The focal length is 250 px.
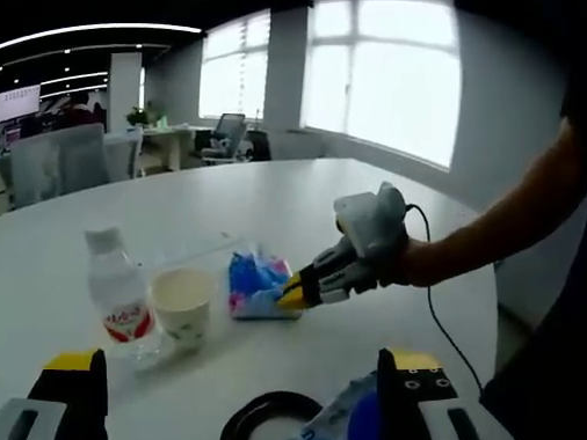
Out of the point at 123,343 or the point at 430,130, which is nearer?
the point at 123,343

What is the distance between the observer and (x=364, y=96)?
7.505 feet

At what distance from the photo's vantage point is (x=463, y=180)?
70.07 inches

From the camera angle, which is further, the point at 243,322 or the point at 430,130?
the point at 430,130

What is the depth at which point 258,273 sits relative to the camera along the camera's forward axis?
36.1 cm

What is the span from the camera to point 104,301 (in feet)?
0.512

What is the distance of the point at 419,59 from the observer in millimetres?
1703

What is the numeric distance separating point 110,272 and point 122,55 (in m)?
5.800

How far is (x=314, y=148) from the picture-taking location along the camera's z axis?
2802mm

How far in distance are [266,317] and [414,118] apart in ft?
7.685

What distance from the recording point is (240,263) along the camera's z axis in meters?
0.379

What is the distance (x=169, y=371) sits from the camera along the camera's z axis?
8.55 inches

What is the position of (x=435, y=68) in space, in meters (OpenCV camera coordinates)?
(1.340, -1.361, 1.632)

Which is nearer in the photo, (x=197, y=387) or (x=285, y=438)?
(x=285, y=438)

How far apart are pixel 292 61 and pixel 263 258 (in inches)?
119.41

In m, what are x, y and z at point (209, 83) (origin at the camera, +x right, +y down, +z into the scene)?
(-1.450, -2.562, 3.865)

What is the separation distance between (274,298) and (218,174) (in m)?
0.656
